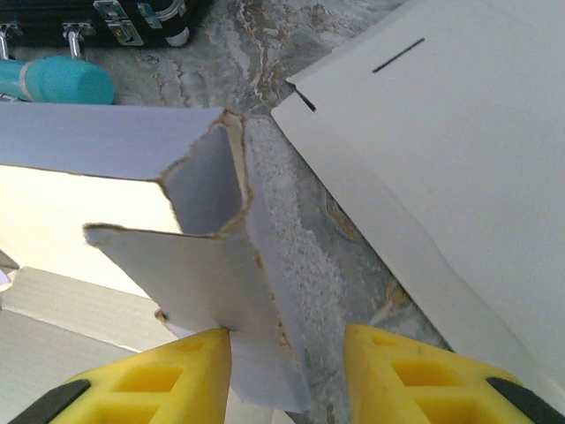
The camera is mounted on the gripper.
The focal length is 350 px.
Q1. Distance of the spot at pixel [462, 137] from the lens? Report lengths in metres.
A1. 0.190 metres

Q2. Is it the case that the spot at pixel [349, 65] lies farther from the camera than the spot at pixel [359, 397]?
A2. yes

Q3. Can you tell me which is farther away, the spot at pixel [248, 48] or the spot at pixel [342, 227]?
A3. the spot at pixel [248, 48]

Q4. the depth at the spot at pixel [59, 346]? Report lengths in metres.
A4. 0.199 metres

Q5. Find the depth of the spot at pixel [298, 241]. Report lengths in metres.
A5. 0.199 metres

